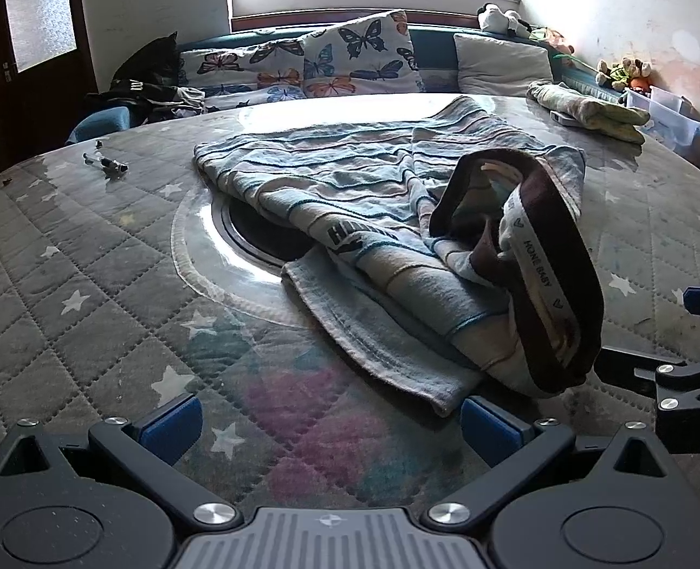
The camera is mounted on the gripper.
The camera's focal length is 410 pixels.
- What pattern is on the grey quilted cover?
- It has pale stars and diamond-shaped stitching.
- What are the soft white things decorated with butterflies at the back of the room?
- Cushions or pillows
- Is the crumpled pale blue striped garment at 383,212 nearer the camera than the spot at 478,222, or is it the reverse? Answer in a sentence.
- Between the crumpled pale blue striped garment at 383,212 and the spot at 478,222, the lens is nearest to the spot at 478,222.
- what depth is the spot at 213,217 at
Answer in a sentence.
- The spot at 213,217 sits 31.3 cm from the camera.
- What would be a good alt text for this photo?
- A crumpled striped garment lies on a quilted surface in front of a robot gripper, with cushions and soft toys in the background.
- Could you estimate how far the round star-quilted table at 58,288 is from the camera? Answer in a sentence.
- Relative to the camera, the round star-quilted table at 58,288 sits at a depth of 24.0 cm.
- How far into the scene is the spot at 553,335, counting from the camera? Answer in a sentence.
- The distance from the camera to the spot at 553,335 comes out to 15.4 cm.
